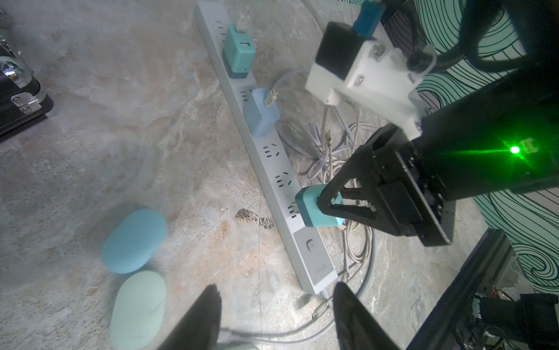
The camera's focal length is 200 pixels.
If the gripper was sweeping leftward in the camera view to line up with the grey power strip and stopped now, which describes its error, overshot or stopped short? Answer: Overshot
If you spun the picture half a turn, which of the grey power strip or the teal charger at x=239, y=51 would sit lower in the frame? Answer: The teal charger
